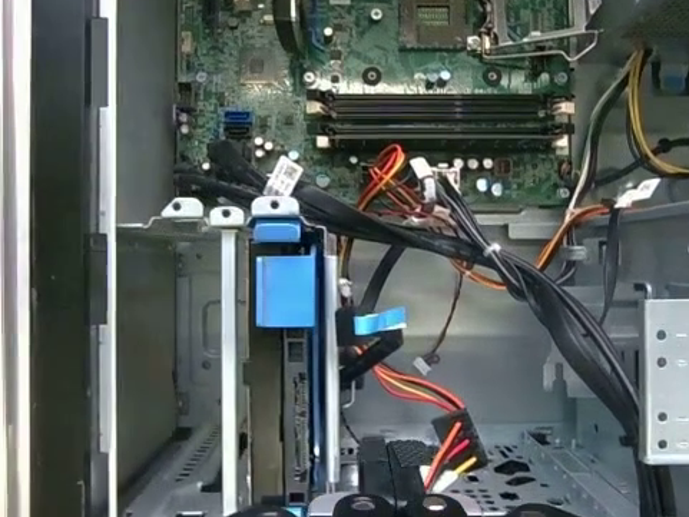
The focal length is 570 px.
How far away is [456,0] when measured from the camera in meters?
0.349

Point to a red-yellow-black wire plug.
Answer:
(451, 441)

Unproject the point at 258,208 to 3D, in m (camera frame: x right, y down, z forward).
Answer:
(-0.031, -0.018, 0.208)

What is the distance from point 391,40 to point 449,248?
14.2cm

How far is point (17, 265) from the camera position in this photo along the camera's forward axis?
1.209 ft

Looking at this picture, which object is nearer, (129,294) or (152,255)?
(129,294)

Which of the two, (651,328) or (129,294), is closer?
(651,328)

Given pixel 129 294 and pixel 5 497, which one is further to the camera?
pixel 5 497

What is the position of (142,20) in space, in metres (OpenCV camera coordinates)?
(-0.101, -0.119, 0.283)

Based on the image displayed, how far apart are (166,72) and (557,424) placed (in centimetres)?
32.6

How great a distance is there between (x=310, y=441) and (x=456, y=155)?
0.201m

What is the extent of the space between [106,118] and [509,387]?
11.30 inches

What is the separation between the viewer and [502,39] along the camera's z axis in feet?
1.128

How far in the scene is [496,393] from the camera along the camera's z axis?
0.368 metres

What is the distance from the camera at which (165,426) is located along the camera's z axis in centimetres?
31.9

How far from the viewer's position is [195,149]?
349 mm

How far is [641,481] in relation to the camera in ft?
0.738

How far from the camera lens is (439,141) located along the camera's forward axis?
32.7 centimetres
